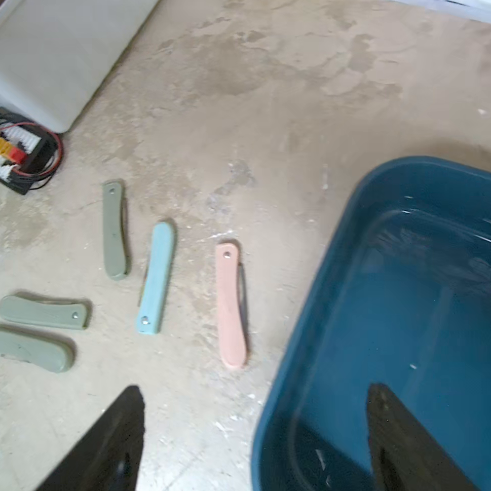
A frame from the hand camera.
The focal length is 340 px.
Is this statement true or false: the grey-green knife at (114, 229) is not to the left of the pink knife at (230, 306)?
false
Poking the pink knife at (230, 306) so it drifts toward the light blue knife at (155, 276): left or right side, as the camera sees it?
right
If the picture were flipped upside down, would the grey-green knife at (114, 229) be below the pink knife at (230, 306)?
yes
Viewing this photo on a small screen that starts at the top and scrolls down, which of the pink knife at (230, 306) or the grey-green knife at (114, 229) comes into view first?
the grey-green knife
